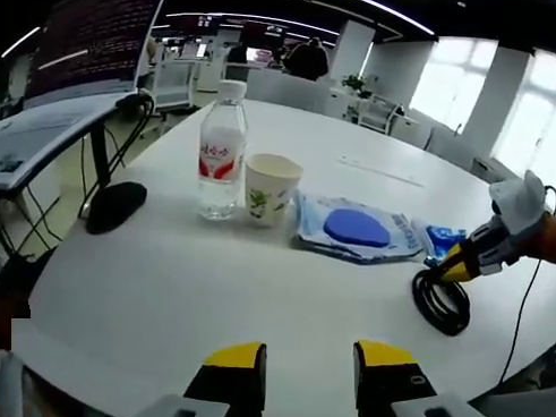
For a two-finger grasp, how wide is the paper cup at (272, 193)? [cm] 5.9 cm
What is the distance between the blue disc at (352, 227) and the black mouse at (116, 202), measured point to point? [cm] 34.2 cm
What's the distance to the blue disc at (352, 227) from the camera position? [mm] 355 mm
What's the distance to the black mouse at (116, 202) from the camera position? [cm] 23.6 cm
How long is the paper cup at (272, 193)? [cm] 9.2 cm
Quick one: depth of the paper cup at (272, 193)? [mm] 278 mm
